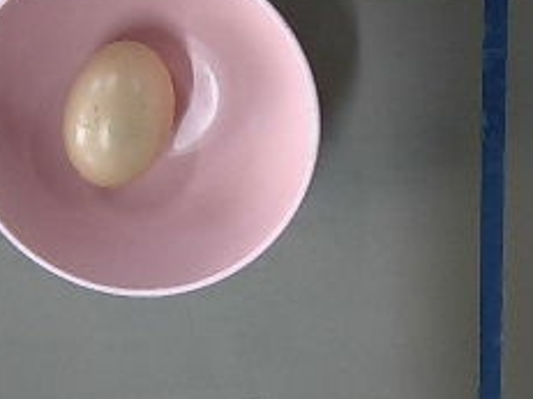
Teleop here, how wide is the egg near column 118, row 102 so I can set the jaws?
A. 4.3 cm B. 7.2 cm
A

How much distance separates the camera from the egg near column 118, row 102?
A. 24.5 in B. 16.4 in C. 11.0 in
B

